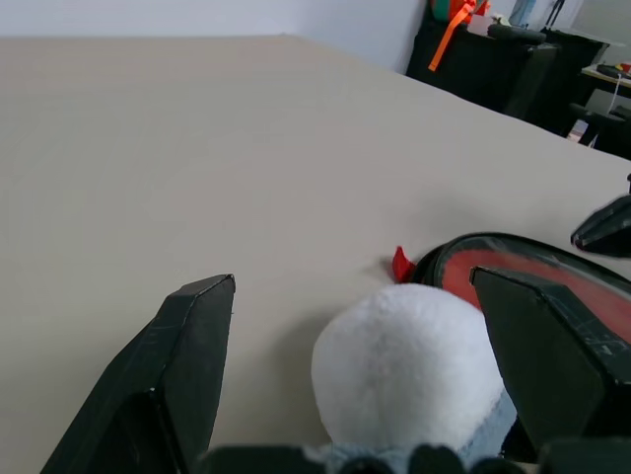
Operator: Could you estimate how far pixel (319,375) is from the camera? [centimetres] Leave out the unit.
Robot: 13.7
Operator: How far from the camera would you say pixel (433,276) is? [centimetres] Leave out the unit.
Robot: 20.9
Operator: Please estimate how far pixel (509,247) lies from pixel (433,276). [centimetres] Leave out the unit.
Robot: 8.3
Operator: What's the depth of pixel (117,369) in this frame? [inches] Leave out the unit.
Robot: 2.5
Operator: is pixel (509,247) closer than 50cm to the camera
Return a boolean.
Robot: true
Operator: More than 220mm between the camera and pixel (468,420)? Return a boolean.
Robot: false
